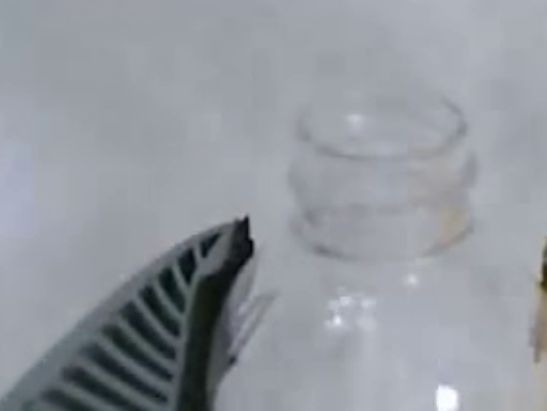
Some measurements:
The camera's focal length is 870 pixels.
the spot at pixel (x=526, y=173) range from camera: 14.6 cm.
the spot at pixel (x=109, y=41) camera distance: 14.2 cm.
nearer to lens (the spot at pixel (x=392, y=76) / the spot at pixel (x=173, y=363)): The spot at pixel (x=173, y=363).
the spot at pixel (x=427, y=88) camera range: 14.1 cm.
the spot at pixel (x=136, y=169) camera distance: 15.2 cm.
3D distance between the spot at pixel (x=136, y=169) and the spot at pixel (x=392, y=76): 4.6 cm.
